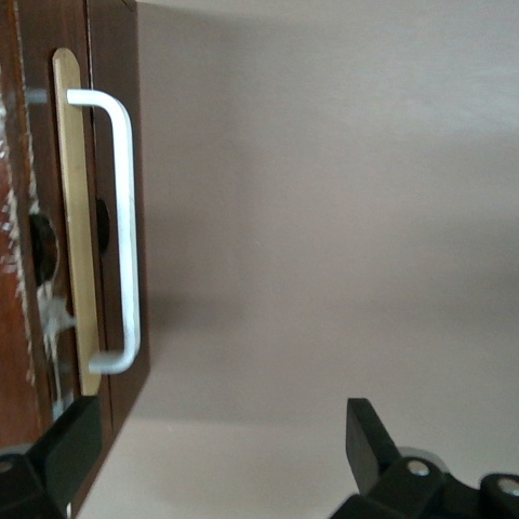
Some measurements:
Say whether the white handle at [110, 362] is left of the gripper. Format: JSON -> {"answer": true}
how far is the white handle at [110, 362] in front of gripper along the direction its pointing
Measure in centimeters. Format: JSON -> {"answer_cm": 9.3}
